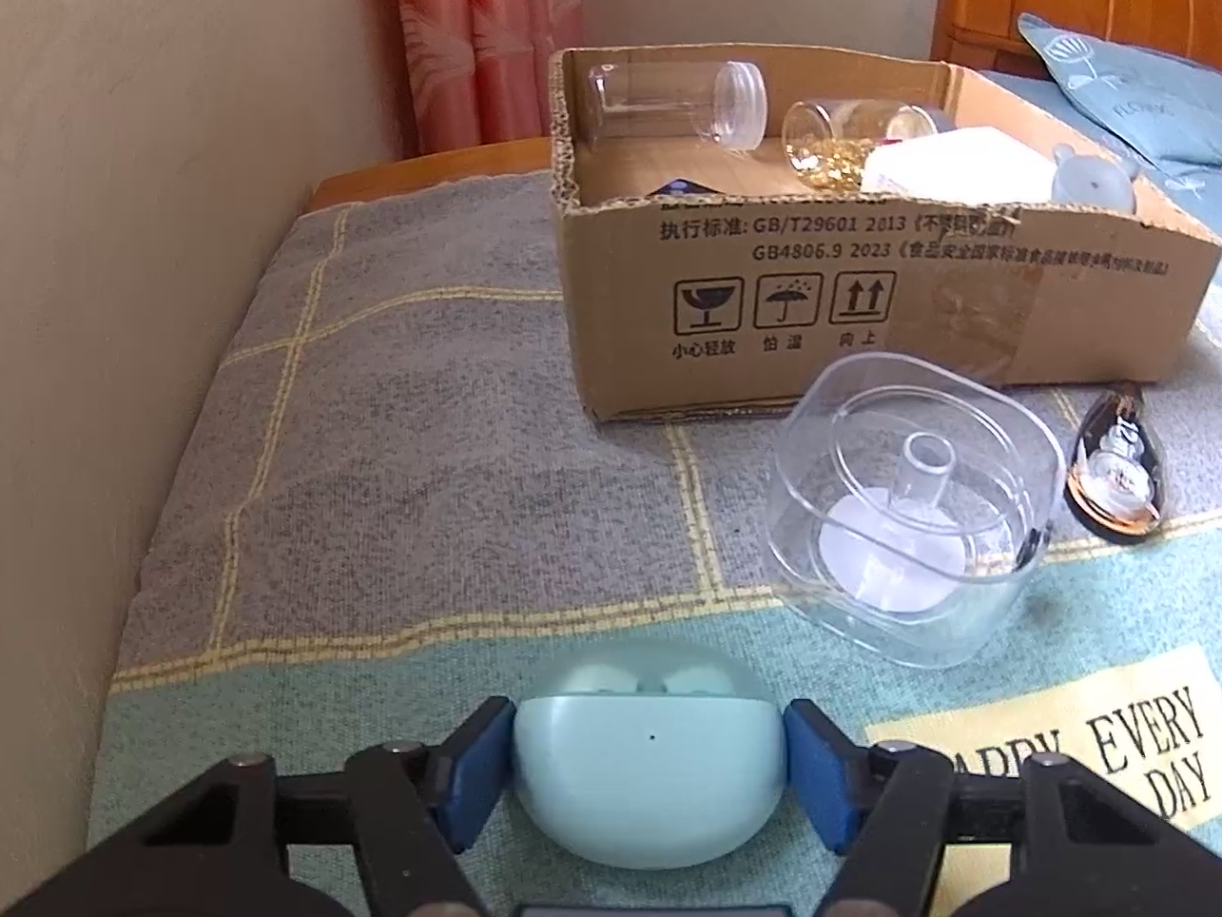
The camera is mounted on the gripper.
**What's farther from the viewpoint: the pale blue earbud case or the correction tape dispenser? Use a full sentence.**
Measured from the camera, the farther of the pale blue earbud case and the correction tape dispenser is the correction tape dispenser.

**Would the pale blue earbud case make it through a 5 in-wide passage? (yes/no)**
Yes

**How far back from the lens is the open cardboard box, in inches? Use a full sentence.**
From the look of it, the open cardboard box is 8.0 in from the camera.

